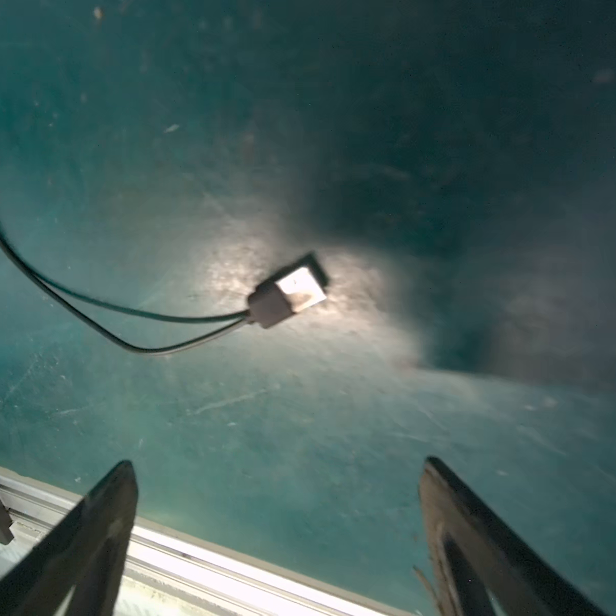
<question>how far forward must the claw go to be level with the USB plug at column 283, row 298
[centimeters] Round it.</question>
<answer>4</answer>
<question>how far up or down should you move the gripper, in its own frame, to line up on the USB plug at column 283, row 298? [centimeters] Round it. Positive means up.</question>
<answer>3</answer>
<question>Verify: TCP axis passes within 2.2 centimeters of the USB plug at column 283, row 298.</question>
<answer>No</answer>
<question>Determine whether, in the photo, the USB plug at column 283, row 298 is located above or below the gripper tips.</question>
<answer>Above</answer>
